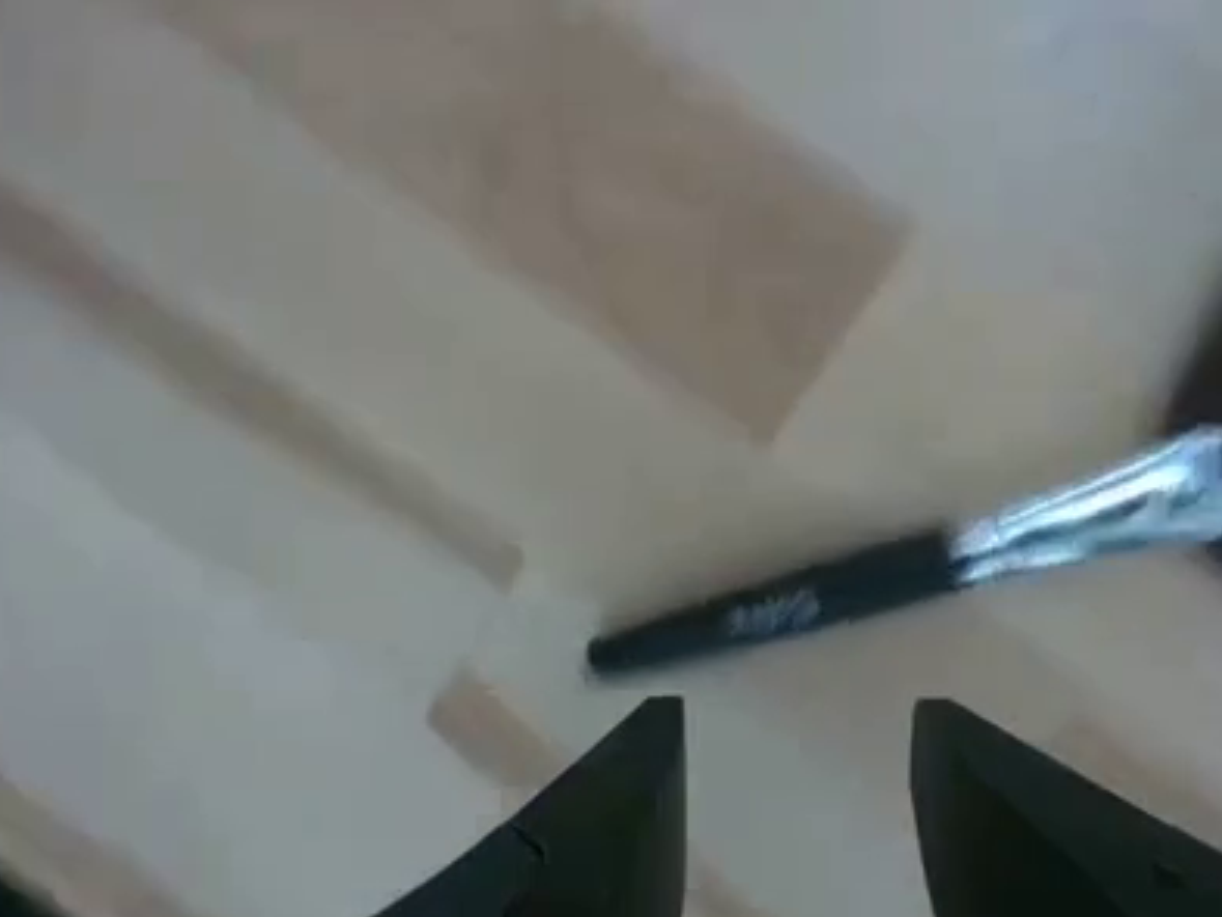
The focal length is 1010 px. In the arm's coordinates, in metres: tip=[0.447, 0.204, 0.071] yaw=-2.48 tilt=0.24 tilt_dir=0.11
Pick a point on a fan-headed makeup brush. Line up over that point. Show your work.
Fan-headed makeup brush: at (949, 573)
Going straight down, the gripper lands at: (844, 581)
Offset right in the image ≈ 0.017 m
Offset up in the image ≈ 0.002 m
Image right, in the arm's axes = (cos(yaw), sin(yaw)) = (cos(-2.48), sin(-2.48)) = (-0.789, -0.614)
Image up, in the arm's axes = (-sin(yaw), cos(yaw)) = (0.614, -0.789)
Move = offset right × image right + offset up × image up = 0.017 × (-0.789, -0.614) + 0.002 × (0.614, -0.789) = (-0.012, -0.012) m
Target = tip + move = (0.447, 0.204) + (-0.012, -0.012) = (0.435, 0.192) m
Length of the move = √((-0.012)² + (-0.012)²) = 0.017 m
Lined up before the move (within 0.02 m)? 0.017 < 0.02, so yes
